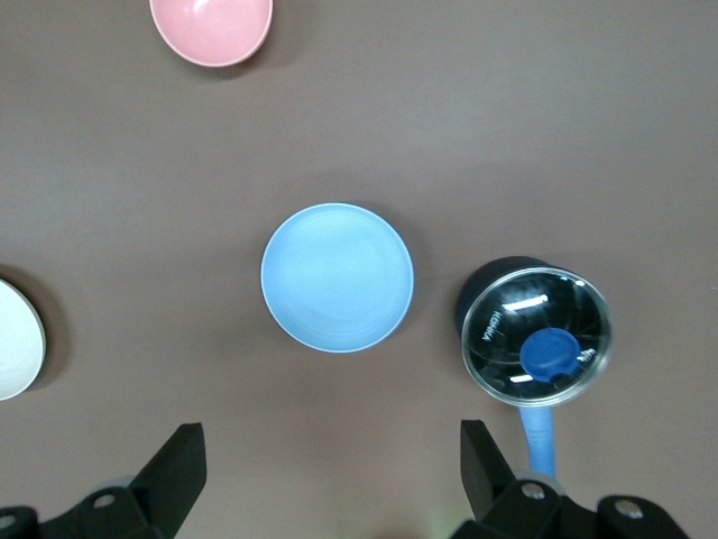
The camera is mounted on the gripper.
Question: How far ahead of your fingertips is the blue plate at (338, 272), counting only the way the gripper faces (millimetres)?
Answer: 424

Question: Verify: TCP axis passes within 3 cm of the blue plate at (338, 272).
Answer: Yes

